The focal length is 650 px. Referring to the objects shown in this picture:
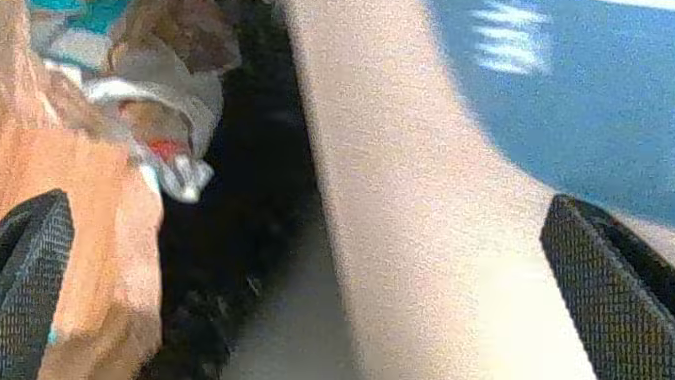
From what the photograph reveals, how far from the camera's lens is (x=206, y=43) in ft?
1.61

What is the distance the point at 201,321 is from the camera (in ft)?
1.09

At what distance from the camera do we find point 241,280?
362 millimetres

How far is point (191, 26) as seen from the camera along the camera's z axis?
0.48 metres
